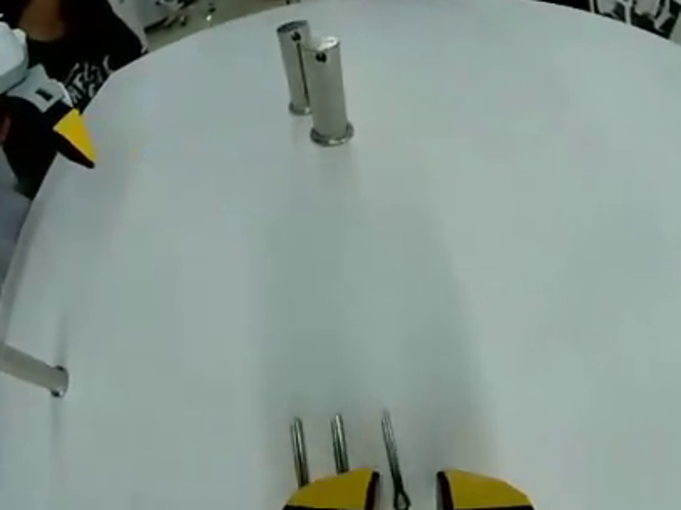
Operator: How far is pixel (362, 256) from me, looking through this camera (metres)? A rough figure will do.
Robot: approx. 0.16 metres
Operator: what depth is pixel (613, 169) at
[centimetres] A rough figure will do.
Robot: approx. 18 centimetres
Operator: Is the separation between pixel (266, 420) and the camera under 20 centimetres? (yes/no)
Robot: yes
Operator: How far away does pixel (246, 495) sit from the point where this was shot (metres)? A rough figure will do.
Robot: approx. 0.11 metres
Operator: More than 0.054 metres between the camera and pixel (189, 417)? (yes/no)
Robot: yes
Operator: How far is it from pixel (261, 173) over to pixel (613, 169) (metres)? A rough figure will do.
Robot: approx. 0.22 metres
